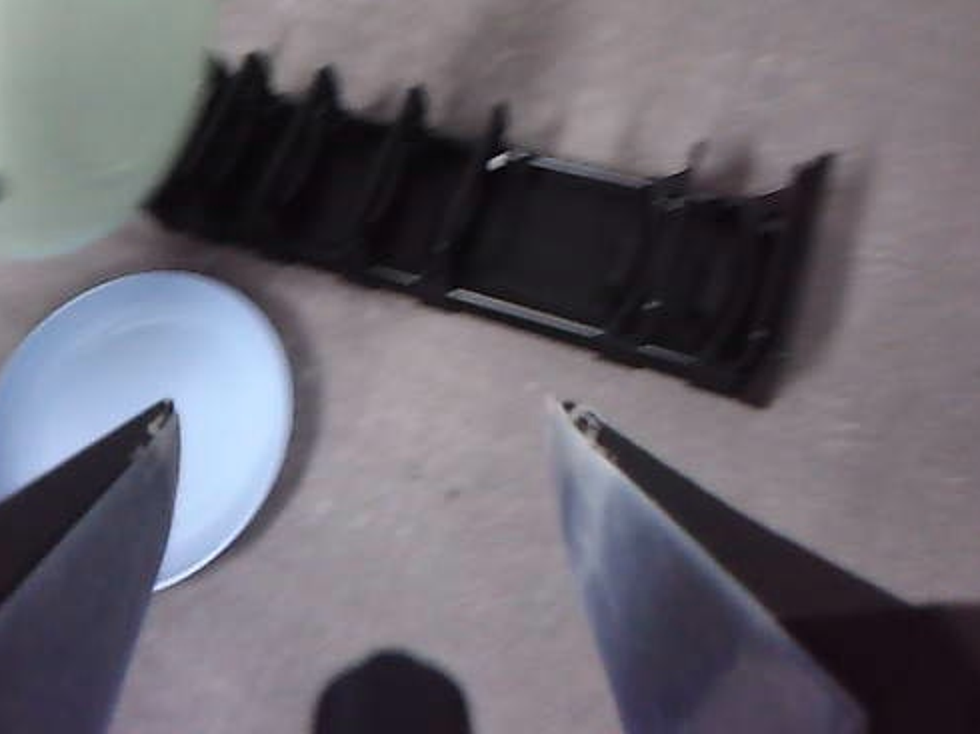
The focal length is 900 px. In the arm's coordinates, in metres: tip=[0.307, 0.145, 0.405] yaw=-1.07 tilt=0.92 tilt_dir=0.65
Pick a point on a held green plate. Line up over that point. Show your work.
Held green plate: pixel (33, 5)
Spot straight below the gripper: (524, 704)
Gap right in the image ≈ -0.155 m
Gap up in the image ≈ 0.219 m
Image right, in the arm's axes = (cos(yaw), sin(yaw)) = (cos(-1.07), sin(-1.07)) = (0.480, -0.877)
Image up, in the arm's axes = (-sin(yaw), cos(yaw)) = (0.877, 0.480)
Move = gap right · image right + gap up · image up = -0.155 · (0.480, -0.877) + 0.219 · (0.877, 0.480) = (0.118, 0.241) m
Target = tip + move = (0.307, 0.145) + (0.118, 0.241) = (0.425, 0.386) m
Distance to move = √(0.118² + 0.241²) = 0.268 m
Lined up before the move (within 0.02 m)? 0.268 ≥ 0.02, so no
